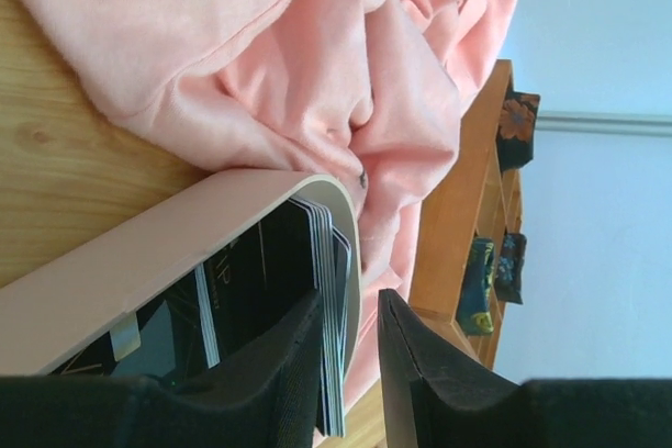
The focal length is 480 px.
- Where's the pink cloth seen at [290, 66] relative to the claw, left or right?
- Left.
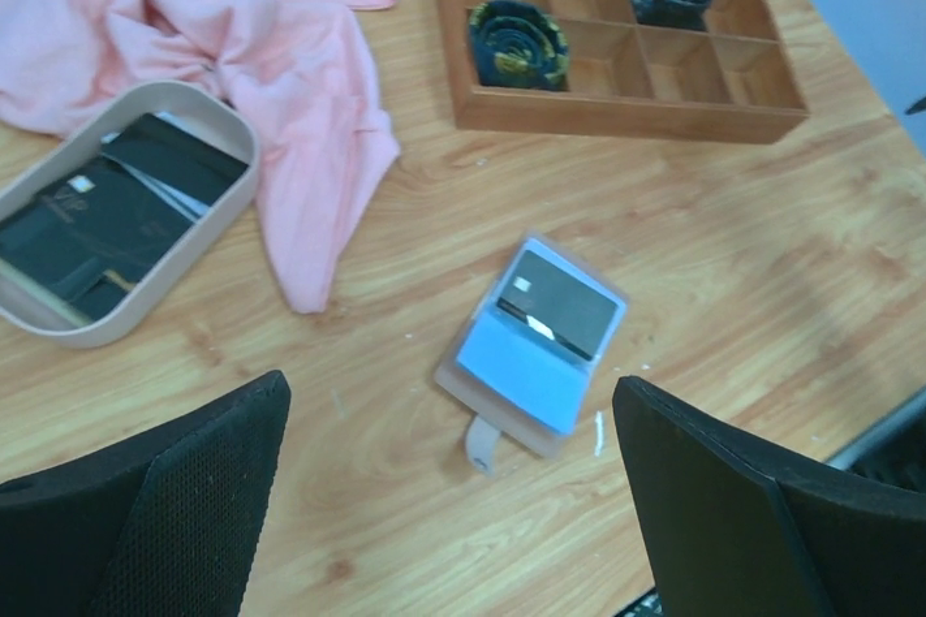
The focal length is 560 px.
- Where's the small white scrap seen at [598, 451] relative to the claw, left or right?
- Right.
